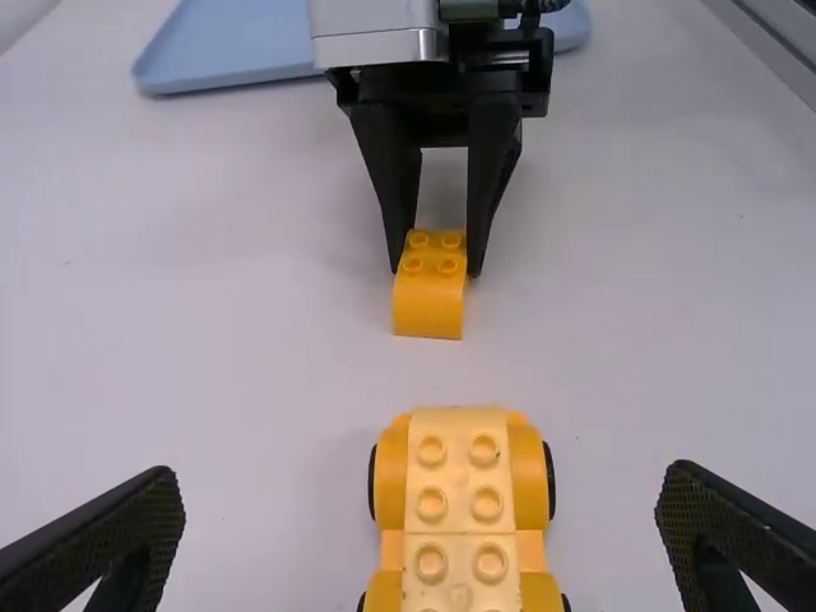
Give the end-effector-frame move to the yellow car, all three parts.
Right 1.1 cm, then down 3.9 cm, then forward 3.7 cm.

